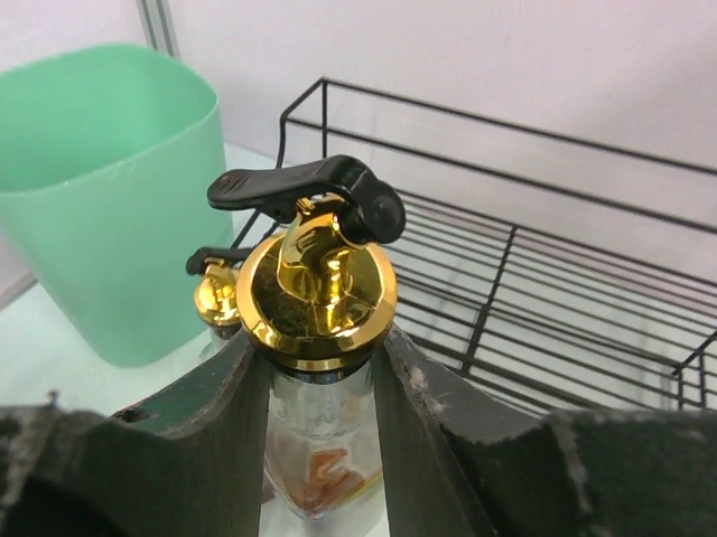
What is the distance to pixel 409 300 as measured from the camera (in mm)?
594

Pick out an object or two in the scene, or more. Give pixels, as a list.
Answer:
- gold-capped glass bottle (323, 280)

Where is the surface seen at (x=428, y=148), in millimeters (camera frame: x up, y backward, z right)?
(157, -637, 90)

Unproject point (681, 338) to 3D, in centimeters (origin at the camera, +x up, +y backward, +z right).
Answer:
(-8.1, -57.7, 37.0)

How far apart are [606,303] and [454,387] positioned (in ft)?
1.921

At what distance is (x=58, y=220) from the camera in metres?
0.333

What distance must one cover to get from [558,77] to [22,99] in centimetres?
53.7

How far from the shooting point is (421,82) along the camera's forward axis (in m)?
0.583

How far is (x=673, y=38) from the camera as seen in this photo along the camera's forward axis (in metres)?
0.452

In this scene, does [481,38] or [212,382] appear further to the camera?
[481,38]

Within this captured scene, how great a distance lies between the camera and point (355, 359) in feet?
0.368

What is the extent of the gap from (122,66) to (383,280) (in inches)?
19.17

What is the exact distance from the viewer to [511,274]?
632 mm

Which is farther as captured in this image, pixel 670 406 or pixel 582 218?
pixel 582 218

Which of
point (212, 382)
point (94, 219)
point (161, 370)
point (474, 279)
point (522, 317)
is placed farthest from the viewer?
point (474, 279)

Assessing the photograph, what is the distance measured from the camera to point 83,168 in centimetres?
51.2

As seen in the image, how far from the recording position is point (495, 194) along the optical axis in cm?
63.9
